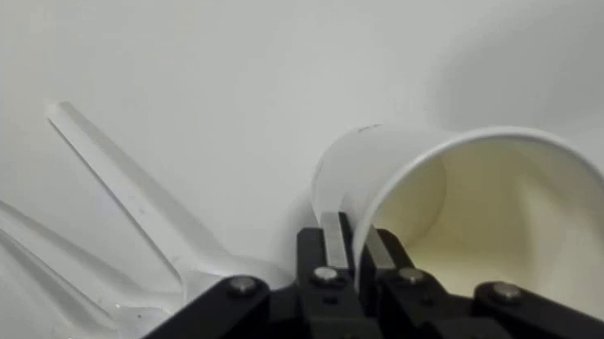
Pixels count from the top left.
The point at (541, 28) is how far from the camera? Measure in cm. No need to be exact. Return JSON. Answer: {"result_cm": 27}
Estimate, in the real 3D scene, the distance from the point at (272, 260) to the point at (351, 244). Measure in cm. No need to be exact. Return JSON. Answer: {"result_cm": 15}
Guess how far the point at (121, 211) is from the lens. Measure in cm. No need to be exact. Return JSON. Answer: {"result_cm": 28}
